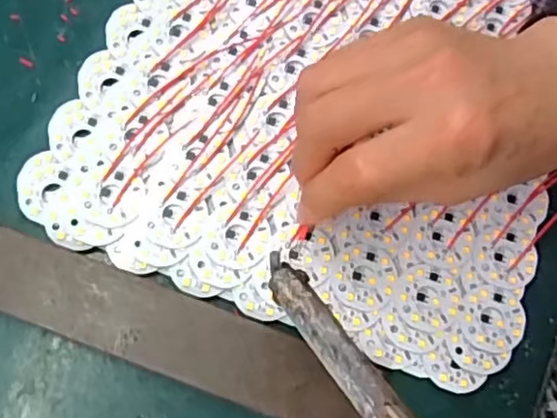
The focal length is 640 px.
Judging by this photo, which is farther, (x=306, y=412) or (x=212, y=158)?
(x=212, y=158)

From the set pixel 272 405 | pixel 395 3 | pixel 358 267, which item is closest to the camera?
pixel 272 405

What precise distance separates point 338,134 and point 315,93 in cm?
1.9

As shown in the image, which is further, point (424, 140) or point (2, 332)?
point (2, 332)

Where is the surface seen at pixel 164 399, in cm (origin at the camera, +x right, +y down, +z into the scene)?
(-5.0, 8.4, 28.1)

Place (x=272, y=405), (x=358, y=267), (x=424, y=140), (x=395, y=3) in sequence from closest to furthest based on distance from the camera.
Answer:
(x=424, y=140) → (x=272, y=405) → (x=358, y=267) → (x=395, y=3)

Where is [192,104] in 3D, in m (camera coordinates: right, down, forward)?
(-0.042, -0.052, 0.319)

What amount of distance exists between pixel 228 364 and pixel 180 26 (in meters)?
0.17

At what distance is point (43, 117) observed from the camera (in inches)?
12.58

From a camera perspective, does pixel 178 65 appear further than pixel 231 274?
Yes

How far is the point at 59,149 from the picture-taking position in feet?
1.02

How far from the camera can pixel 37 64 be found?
1.075 feet

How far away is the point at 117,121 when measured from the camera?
31.4cm

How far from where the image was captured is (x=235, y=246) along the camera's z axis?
11.70 inches

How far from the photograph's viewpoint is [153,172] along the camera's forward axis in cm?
30.6

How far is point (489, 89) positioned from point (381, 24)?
11.9 centimetres

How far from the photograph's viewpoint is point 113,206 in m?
0.30

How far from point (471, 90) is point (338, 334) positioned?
0.329 feet

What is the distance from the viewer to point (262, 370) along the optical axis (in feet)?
0.90

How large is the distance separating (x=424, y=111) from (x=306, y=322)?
3.48 inches

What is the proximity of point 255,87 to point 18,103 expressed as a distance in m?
0.12

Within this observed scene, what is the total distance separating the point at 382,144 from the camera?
24.5 cm

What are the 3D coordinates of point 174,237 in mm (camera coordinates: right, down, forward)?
(-48, 13, 297)
